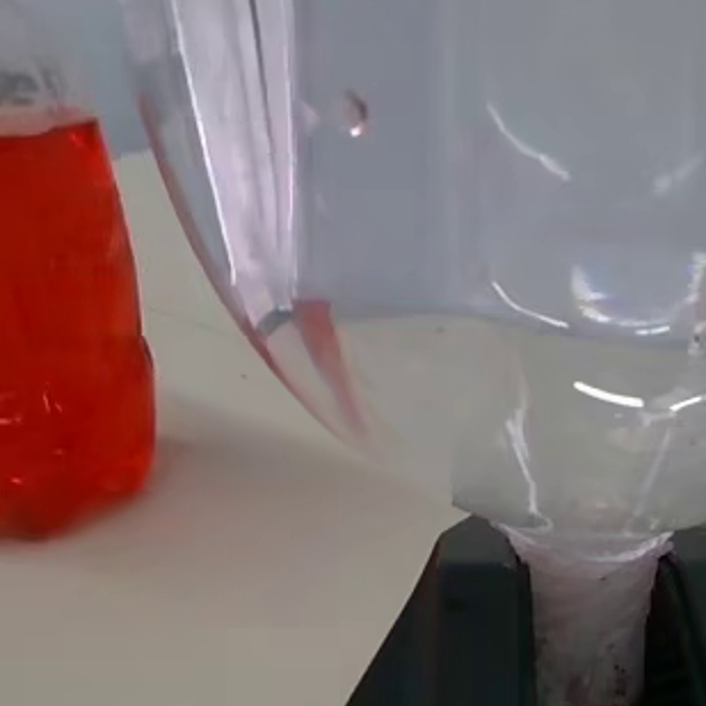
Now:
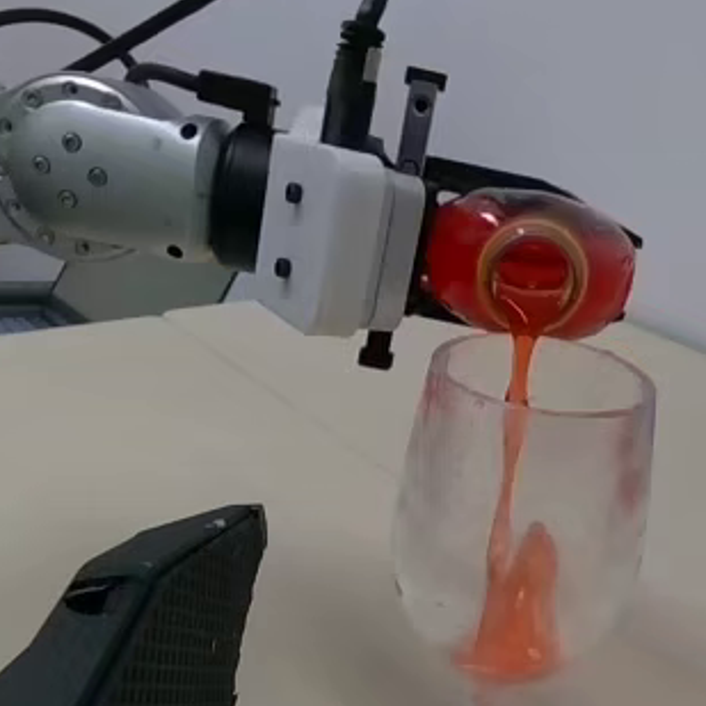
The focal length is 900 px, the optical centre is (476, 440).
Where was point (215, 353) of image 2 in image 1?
hidden
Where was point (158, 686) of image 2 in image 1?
on the gripper
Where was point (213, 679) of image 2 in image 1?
on the gripper
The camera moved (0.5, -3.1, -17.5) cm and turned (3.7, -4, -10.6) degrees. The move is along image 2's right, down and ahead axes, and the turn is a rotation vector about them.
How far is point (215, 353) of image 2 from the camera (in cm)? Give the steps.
Same point in image 1: hidden, so can't triangulate
Depth ~ 72.4 cm
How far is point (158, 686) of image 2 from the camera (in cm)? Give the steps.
Same point in image 1: it moves with the camera, so can't triangulate
Depth ~ 7.3 cm
